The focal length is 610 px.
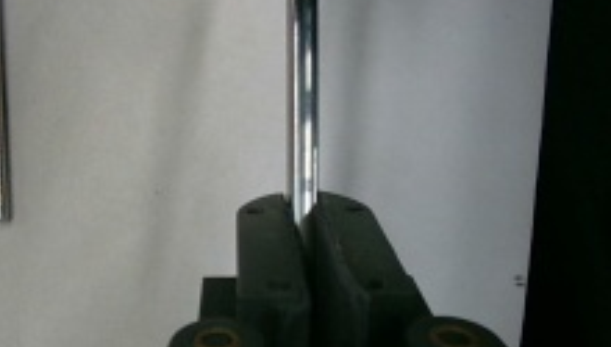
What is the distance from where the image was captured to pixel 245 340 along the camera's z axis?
0.069 metres

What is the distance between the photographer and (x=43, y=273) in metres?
0.143

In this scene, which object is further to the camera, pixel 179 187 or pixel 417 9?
pixel 417 9

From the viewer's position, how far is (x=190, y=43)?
0.164m

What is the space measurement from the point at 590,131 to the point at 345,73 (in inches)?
4.94

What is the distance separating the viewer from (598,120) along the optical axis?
0.246m

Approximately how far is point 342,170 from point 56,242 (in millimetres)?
75

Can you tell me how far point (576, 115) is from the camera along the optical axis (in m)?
0.246

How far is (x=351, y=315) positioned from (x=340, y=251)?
0.040ft

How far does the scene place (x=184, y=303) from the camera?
0.145 metres

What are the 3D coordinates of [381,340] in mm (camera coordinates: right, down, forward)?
(9, 21, 76)

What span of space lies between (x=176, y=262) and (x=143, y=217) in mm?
14

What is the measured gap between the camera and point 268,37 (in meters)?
0.167

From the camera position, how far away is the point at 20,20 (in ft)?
0.528

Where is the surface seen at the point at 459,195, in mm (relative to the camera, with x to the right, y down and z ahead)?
(40, 6, 161)

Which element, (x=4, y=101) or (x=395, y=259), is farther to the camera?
(x=4, y=101)

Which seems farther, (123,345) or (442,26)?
(442,26)

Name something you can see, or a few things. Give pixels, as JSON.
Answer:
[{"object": "thin steel rod", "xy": [301, 62]}]
